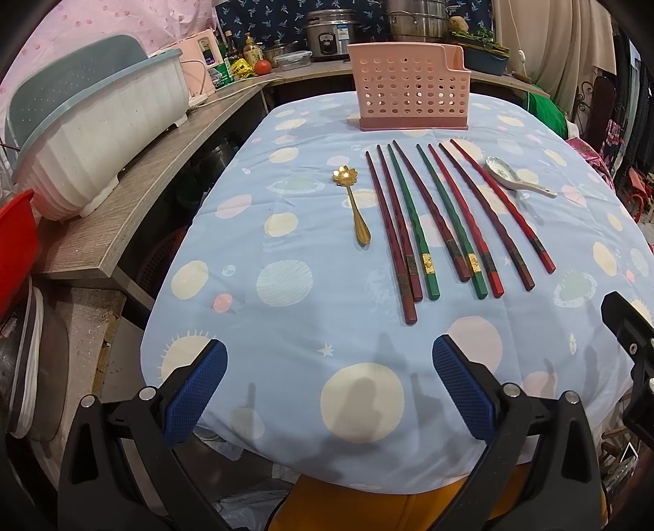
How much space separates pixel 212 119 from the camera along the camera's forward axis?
0.372 m

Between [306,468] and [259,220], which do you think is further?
[259,220]

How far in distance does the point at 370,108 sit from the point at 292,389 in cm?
37.9

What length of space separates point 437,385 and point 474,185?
0.710 feet

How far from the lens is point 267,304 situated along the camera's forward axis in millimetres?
196

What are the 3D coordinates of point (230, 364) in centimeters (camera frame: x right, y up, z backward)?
(-7.3, -7.5, -16.8)

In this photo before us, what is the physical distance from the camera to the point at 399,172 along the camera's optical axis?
271 millimetres

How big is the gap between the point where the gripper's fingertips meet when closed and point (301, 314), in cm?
5.8

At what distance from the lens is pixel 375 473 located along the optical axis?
4.34 inches

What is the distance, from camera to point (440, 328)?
15.9cm

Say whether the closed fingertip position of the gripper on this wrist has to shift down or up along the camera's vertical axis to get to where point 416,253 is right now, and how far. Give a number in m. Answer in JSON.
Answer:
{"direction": "up", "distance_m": 0.044}

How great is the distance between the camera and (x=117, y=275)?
232 millimetres

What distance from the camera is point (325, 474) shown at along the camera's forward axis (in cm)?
11.5

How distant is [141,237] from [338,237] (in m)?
0.610

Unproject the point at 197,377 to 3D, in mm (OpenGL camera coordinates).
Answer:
(-51, -44, -82)

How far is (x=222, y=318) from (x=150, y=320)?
0.094 metres

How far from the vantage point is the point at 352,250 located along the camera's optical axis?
214 mm

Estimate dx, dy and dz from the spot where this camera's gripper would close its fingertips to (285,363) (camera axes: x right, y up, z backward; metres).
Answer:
(-0.029, -0.034, -0.033)

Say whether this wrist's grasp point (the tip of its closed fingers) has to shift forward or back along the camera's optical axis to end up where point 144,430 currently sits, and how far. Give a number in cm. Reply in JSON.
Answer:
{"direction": "back", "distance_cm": 8.5}

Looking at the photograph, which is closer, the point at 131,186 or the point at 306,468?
the point at 306,468

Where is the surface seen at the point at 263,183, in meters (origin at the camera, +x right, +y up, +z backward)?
(-0.083, 0.106, -0.307)

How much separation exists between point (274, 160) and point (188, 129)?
219mm

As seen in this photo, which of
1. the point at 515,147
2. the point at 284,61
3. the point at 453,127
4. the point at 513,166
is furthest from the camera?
the point at 284,61

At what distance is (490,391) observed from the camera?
64 millimetres

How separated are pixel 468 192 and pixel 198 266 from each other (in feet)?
0.982

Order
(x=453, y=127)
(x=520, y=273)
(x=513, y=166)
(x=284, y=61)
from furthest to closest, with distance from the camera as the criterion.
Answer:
(x=284, y=61), (x=453, y=127), (x=513, y=166), (x=520, y=273)

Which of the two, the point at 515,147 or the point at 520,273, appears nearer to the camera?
the point at 520,273
